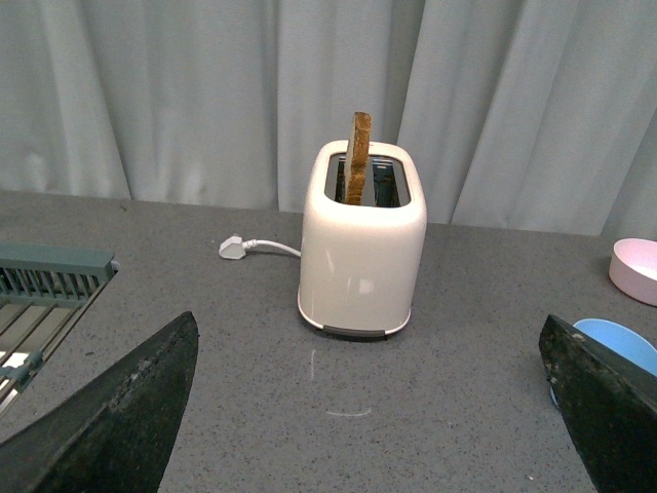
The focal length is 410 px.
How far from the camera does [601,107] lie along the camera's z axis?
0.588m

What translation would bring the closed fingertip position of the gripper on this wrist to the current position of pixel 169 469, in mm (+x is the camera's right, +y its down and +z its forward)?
(-141, 160, 237)

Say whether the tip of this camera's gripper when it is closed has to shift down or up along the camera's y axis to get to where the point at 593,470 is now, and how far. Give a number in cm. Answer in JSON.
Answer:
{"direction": "down", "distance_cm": 2.2}

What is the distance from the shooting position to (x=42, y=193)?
739 millimetres

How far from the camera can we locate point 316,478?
1.119 feet

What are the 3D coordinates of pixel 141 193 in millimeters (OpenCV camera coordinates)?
(-333, -105, 728)

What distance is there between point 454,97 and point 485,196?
0.171 metres

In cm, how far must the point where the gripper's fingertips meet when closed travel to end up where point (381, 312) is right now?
35.3

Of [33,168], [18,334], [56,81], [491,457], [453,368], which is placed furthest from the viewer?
[33,168]

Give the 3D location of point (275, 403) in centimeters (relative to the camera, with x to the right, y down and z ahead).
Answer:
(-5.1, 14.7, 39.8)

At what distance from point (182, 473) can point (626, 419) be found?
35.1cm

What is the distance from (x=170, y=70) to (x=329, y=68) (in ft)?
0.783

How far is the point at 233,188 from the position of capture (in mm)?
709

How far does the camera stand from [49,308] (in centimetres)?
56.9

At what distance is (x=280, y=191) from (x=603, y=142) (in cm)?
50.8

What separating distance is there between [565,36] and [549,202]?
256 mm

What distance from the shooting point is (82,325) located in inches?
18.54

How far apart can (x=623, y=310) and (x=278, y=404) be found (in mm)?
478

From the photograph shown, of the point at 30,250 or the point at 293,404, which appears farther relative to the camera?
the point at 30,250

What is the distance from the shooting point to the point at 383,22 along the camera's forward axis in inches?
21.57

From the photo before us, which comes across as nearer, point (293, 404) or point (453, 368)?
point (293, 404)

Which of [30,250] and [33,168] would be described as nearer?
[30,250]

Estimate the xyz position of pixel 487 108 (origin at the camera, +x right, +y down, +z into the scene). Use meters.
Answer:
(0.235, -0.213, 0.602)

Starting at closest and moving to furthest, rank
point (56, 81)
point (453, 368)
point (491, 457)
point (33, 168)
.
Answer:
point (491, 457)
point (453, 368)
point (56, 81)
point (33, 168)

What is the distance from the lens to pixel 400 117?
630 mm

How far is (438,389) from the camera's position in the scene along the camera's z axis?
423mm

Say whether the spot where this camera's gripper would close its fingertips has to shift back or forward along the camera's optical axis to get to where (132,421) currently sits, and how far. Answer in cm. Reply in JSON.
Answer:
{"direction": "back", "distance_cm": 3.0}
